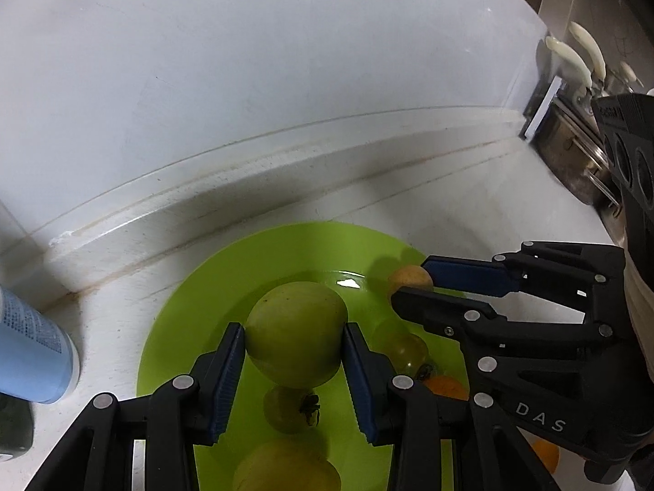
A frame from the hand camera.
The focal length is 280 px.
The real-world width of the yellow-green fruit at pixel (294, 328) is close to 4 cm.
Checking the lime-green plate against the yellow-green fruit at pixel (294, 328), the one with less depth is the yellow-green fruit.
